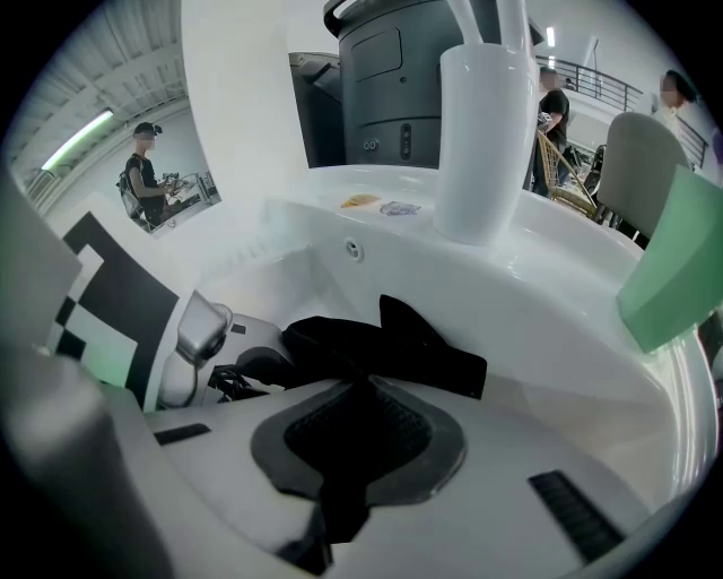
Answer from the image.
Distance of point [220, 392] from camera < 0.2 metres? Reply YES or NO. YES
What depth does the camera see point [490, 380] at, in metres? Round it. 0.10 metres
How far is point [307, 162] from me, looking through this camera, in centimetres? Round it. 38 centimetres
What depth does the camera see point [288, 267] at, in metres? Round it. 0.23 metres
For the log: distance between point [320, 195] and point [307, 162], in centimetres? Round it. 28 centimetres
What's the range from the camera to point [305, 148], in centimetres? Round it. 36 centimetres
